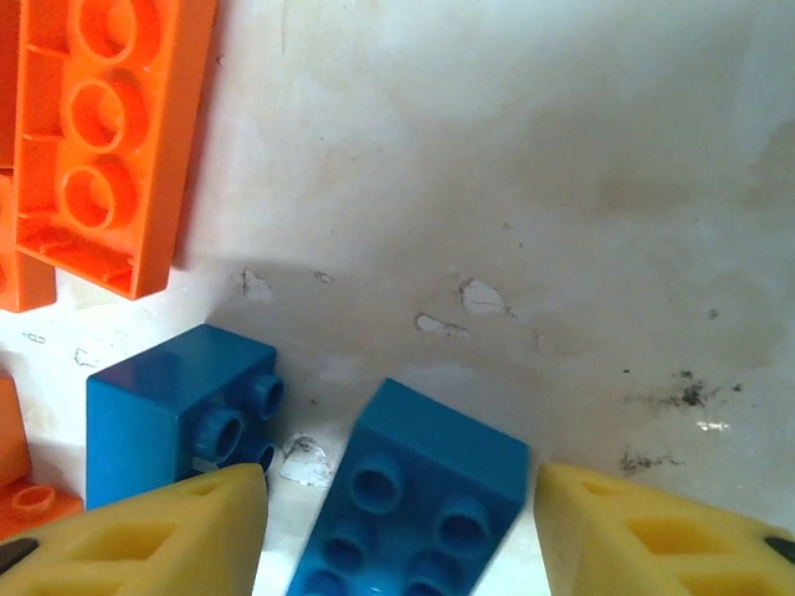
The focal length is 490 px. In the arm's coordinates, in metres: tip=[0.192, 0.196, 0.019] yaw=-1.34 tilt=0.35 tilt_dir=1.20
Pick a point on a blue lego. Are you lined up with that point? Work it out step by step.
Blue lego: at (415, 496)
Going straight down, the gripper lands at: (401, 487)
Gap right in the picture: about 0.005 m
Gap up in the picture: about 0.004 m
Picture right, in the arm's axes = (cos(yaw), sin(yaw)) = (cos(-1.34), sin(-1.34)) = (0.229, -0.973)
Picture up, in the arm's axes = (-sin(yaw), cos(yaw)) = (0.973, 0.229)
Move = gap right * picture right + gap up * picture up = 0.005 * (0.229, -0.973) + 0.004 * (0.973, 0.229) = (0.005, -0.004) m
Target = tip + move = (0.192, 0.196) + (0.005, -0.004) = (0.197, 0.192) m
Length of the move = sqrt(0.005^2 + (-0.004)^2) = 0.006 m
Lined up (within 0.02 m)? 0.006 < 0.02, so yes
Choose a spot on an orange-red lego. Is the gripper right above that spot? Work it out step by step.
Orange-red lego: at (106, 138)
Going straight down, the gripper lands at: (401, 487)
Gap right in the picture: about -0.060 m
Gap up in the picture: about 0.065 m
Picture right, in the arm's axes = (cos(yaw), sin(yaw)) = (cos(-1.34), sin(-1.34)) = (0.229, -0.973)
Picture up, in the arm's axes = (-sin(yaw), cos(yaw)) = (0.973, 0.229)
Move = gap right * picture right + gap up * picture up = -0.060 * (0.229, -0.973) + 0.065 * (0.973, 0.229) = (0.050, 0.073) m
Target = tip + move = (0.192, 0.196) + (0.050, 0.073) = (0.242, 0.269) m
Length of the move = sqrt(0.050^2 + 0.073^2) = 0.088 m
Lined up (within 0.02 m)? 0.088 >= 0.02, so no
